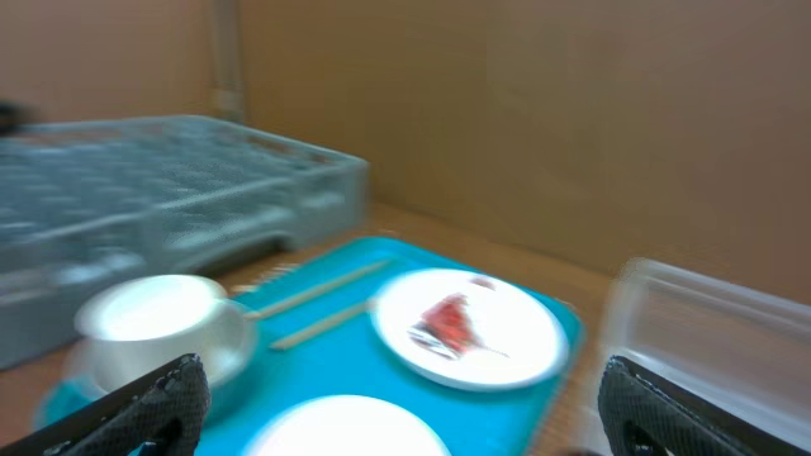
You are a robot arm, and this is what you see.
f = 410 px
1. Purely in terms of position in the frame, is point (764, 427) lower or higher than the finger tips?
Point (764, 427) is lower in the frame.
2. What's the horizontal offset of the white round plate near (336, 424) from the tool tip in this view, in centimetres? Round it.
Should be 4 centimetres to the left.
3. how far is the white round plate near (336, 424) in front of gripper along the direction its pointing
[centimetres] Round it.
12 centimetres from the fingertips.
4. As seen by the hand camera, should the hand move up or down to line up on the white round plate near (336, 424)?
Should be down.
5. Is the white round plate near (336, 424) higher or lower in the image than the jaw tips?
The white round plate near (336, 424) is lower in the image.
